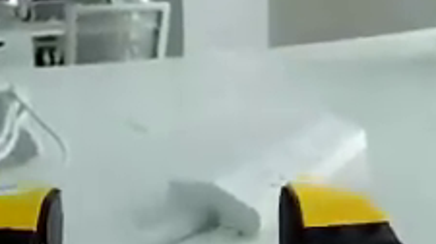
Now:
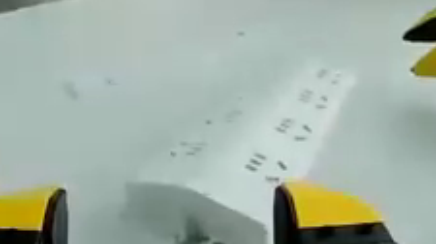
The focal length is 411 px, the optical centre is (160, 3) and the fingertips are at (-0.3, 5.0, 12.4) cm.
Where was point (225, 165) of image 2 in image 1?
[245, 174]
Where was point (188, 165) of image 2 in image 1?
[219, 171]
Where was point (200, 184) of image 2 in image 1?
[224, 181]
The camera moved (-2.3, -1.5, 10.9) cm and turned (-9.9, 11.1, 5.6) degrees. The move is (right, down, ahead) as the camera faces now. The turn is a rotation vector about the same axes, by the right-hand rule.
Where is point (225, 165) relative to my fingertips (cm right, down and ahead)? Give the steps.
Same point in image 1: (245, 174)
Lens distortion: too large to triangulate
Depth by eye: about 21.7 cm
Right of the camera: about 3.7 cm
Down from the camera: about 9.1 cm
Offset = (right, down, depth) - fingertips = (3.7, 9.1, 21.7) - (-0.3, 5.0, 12.4) = (4.0, 4.1, 9.3) cm
Would the fingertips close on that exact spot? no
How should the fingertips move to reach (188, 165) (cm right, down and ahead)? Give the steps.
Same point in image 1: (219, 171)
Lens distortion: too large to triangulate
Depth by eye: about 22.2 cm
Right of the camera: about 1.6 cm
Down from the camera: about 9.2 cm
Offset = (right, down, depth) - fingertips = (1.6, 9.2, 22.2) - (-0.3, 5.0, 12.4) = (1.9, 4.2, 9.8) cm
Would the fingertips close on that exact spot? no
